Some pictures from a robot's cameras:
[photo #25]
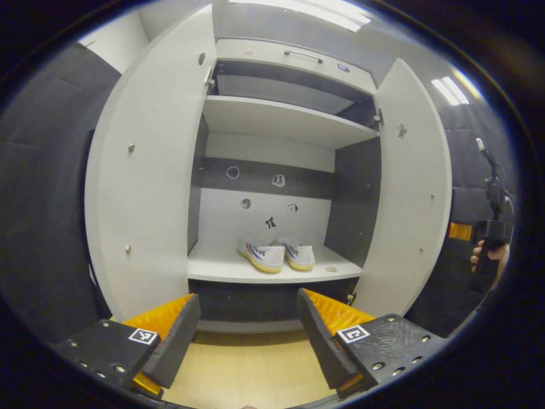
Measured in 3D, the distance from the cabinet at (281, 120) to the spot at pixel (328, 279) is 566 mm.
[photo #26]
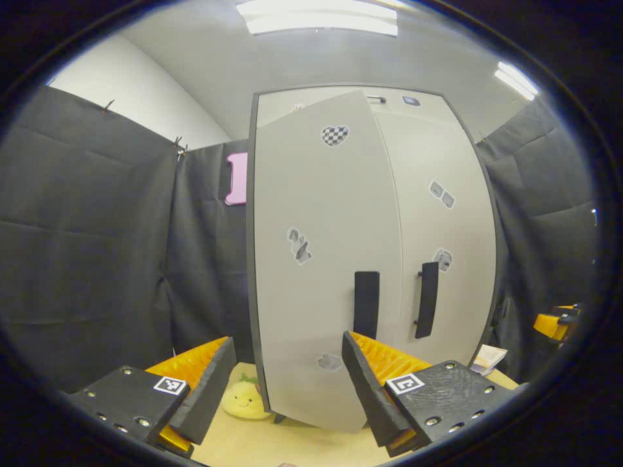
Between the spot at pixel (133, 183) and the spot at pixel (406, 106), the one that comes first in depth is the spot at pixel (406, 106).
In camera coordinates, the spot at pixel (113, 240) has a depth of 653 mm.
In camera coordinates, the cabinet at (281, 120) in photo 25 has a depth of 511 mm.
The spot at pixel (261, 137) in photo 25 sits 676 mm from the camera.
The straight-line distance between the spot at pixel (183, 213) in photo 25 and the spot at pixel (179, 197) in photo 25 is 54 mm.
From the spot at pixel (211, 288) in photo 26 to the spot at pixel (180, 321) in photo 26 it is 332 mm.
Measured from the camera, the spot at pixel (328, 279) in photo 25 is 485 mm away.
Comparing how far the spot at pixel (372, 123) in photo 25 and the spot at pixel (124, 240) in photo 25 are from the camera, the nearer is the spot at pixel (124, 240) in photo 25.
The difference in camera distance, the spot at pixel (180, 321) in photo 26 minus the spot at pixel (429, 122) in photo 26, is 536 mm.
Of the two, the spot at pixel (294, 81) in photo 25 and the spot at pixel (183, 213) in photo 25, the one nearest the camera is the spot at pixel (183, 213) in photo 25.
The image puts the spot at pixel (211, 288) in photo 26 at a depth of 991 mm.
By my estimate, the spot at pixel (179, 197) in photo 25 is 304 mm from the camera.
